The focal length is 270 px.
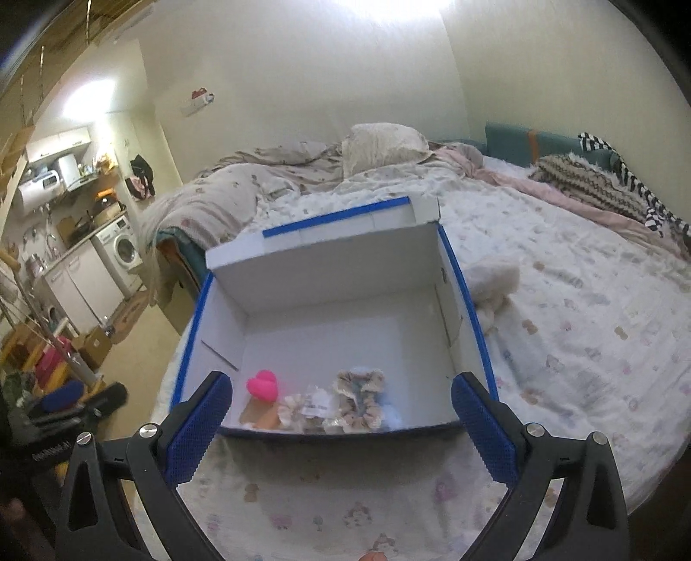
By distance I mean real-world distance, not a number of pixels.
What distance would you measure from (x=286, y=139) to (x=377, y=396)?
5.591ft

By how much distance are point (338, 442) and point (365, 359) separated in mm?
118

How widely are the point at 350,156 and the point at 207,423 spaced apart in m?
1.286

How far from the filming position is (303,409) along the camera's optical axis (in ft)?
0.960

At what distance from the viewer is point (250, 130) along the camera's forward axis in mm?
1402

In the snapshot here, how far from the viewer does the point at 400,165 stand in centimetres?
101.8

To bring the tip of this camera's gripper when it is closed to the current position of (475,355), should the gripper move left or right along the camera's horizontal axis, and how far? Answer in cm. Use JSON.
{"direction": "right", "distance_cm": 12.0}

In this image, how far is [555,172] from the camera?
2.277 feet

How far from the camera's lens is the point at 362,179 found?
100.8cm

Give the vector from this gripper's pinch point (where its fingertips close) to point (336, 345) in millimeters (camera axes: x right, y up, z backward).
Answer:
(-12, -30, -244)

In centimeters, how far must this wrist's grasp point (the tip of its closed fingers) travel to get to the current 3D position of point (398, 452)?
19.4

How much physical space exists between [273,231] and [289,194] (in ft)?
2.167

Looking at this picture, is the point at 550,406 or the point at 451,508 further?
the point at 550,406

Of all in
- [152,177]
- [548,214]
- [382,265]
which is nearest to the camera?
[382,265]

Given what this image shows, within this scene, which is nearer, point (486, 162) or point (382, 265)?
point (382, 265)

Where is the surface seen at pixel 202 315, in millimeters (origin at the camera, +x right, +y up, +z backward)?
(-192, -22, -325)

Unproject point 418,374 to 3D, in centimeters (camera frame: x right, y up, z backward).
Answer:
(9.5, -9.5, -31.8)

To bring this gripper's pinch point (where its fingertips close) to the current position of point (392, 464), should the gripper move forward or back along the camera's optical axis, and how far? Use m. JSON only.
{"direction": "forward", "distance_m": 0.117}

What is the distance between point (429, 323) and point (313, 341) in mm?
169

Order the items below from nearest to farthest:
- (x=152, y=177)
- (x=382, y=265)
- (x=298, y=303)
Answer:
(x=382, y=265) → (x=298, y=303) → (x=152, y=177)

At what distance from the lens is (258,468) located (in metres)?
0.268

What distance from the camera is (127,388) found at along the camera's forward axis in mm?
1126

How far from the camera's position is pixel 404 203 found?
0.520 meters

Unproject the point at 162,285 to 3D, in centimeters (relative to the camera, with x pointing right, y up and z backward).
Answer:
(-56.4, 4.3, -68.5)

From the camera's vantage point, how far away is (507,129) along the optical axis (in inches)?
39.07

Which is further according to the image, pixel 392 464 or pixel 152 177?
pixel 152 177

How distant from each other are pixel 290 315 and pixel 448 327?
24.7cm
